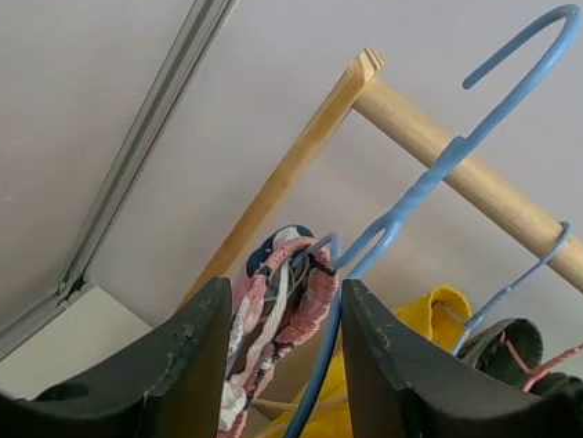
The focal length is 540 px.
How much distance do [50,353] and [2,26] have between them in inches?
20.29

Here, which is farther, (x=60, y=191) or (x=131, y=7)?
(x=60, y=191)

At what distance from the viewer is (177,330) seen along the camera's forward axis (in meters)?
0.10

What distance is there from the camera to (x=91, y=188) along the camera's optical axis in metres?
0.75

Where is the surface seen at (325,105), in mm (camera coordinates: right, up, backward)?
(24, 82, -396)

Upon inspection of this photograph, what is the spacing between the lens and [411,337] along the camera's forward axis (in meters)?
0.10

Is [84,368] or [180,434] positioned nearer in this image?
[180,434]

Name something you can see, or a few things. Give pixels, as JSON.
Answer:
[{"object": "blue hanger", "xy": [449, 152]}]

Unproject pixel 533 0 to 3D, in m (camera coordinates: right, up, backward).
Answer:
(0.238, 0.214, -0.533)

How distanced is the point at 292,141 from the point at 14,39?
1.129 feet

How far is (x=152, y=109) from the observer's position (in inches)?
28.23

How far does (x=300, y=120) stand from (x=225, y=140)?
0.358 ft

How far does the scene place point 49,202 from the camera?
657 mm

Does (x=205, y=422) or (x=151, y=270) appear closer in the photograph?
(x=205, y=422)

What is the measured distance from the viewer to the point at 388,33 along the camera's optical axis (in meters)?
0.59

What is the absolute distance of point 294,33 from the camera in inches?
24.76

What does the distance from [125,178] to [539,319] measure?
579 mm

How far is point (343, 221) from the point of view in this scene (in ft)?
2.26
